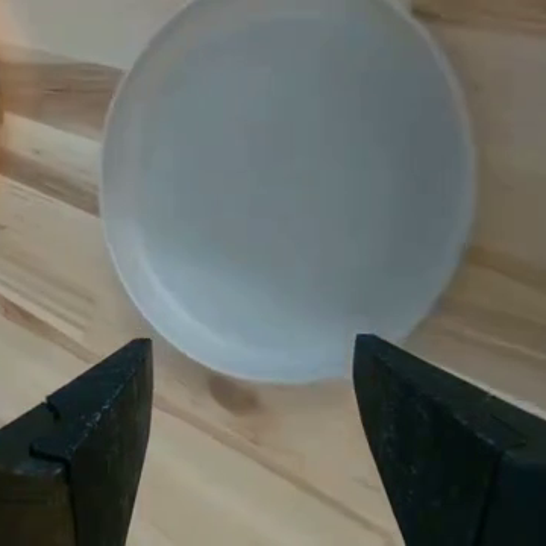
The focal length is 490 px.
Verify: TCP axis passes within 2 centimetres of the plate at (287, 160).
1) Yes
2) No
2
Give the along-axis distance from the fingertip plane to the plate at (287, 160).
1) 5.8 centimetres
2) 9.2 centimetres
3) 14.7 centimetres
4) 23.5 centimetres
3
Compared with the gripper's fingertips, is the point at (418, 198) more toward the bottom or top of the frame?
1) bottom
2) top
2
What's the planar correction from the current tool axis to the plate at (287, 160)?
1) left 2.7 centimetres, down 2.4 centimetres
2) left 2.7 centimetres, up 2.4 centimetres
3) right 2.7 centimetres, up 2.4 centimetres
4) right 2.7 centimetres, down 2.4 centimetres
3
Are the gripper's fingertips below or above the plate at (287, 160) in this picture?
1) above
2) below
2
